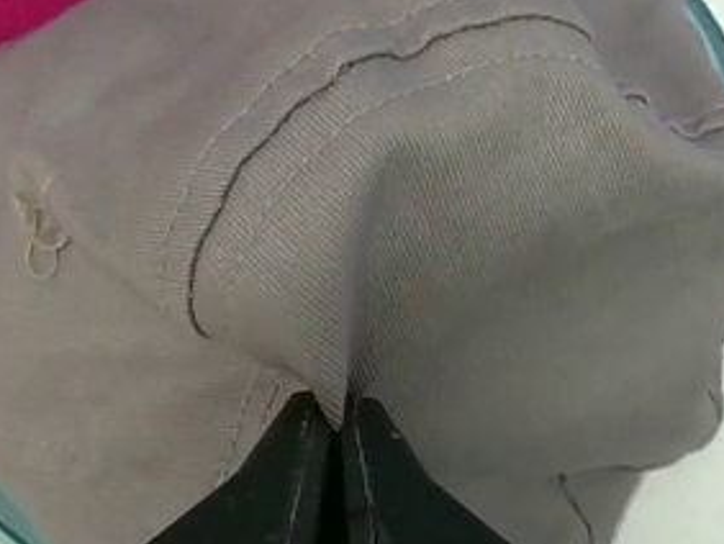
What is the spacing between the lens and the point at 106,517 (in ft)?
0.57

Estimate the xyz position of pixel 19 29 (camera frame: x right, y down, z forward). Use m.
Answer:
(-0.079, -0.056, 0.230)

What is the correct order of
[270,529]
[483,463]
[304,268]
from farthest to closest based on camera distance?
[483,463] > [304,268] > [270,529]

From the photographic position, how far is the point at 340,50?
150 mm

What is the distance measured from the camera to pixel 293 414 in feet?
0.43

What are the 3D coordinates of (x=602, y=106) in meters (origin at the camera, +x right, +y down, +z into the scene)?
(0.036, -0.025, 0.153)

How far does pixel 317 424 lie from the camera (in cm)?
12.9

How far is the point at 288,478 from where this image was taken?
0.11m

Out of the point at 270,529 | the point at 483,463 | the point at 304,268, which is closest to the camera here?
the point at 270,529

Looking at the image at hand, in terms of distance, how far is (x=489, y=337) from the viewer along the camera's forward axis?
0.514 ft

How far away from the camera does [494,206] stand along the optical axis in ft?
0.49

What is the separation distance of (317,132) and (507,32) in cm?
3.5

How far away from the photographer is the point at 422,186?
0.14 meters

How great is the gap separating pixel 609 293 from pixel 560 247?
0.01m

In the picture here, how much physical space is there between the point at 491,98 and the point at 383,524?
0.08 meters

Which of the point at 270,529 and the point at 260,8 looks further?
the point at 260,8

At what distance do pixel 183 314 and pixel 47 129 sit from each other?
5.4 centimetres

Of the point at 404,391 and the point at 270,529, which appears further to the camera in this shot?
the point at 404,391

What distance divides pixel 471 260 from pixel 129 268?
51 mm

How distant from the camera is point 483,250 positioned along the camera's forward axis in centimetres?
15.1

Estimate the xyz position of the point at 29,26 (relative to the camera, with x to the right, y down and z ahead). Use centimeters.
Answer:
(-7.7, -5.6, 23.0)

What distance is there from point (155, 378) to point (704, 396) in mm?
99

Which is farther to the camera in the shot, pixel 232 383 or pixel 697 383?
pixel 697 383
